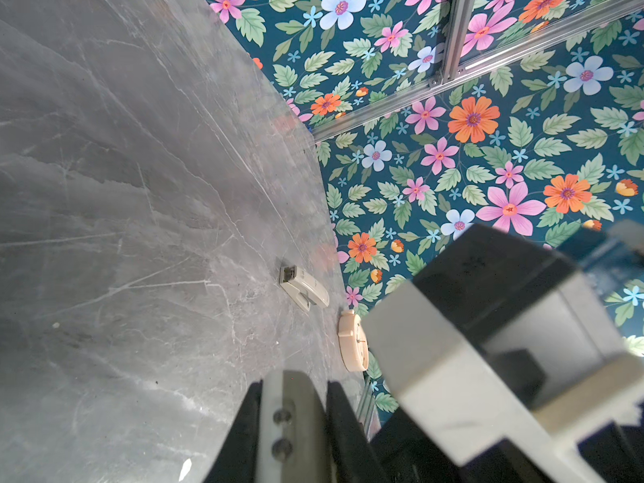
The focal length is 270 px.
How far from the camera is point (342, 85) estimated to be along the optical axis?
2.351 ft

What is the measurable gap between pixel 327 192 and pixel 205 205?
25.07 inches

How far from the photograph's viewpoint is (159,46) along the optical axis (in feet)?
0.891

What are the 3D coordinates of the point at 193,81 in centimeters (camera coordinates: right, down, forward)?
(-15.6, -18.0, 31.4)

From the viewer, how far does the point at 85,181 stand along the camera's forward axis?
171 mm

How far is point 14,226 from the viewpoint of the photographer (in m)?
0.130

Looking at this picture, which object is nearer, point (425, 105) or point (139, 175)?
point (139, 175)

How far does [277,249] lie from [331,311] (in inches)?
10.03

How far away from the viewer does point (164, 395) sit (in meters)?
0.191

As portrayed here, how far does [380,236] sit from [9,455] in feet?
2.621

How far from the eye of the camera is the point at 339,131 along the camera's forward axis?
864 mm

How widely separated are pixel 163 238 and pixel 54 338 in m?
0.101

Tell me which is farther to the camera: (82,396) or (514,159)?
(514,159)

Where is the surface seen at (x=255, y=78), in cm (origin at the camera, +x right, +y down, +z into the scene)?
(-12.8, -28.7, 50.3)

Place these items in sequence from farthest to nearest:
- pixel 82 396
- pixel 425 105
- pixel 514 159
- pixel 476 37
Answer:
1. pixel 425 105
2. pixel 514 159
3. pixel 476 37
4. pixel 82 396

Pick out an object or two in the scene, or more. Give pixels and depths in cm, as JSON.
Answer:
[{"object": "short cream stepped block", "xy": [304, 288], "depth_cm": 42.0}, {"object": "floral wall", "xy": [513, 146], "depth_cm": 74.2}, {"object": "grey marbled tabletop", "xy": [94, 188], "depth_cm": 17.5}, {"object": "round cream clock", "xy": [352, 342], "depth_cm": 62.0}, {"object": "slim beige remote control", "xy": [287, 417], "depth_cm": 7.5}]

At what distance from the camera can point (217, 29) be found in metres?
0.404

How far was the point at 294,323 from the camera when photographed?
42.8 centimetres
